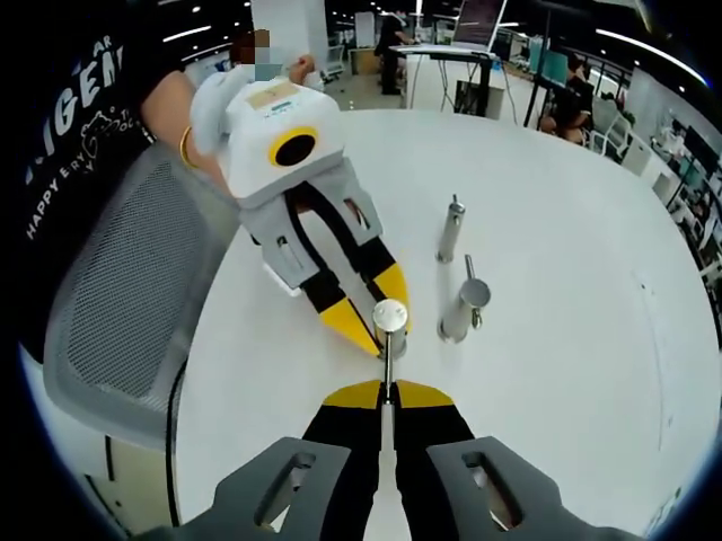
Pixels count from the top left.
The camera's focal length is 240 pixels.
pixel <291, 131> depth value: 9.0 centimeters
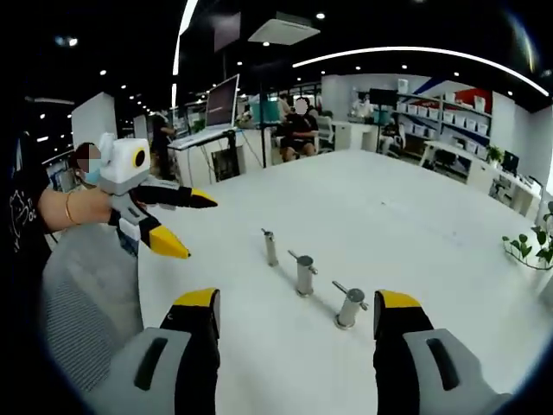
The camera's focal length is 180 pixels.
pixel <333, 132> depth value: 336.3 centimeters
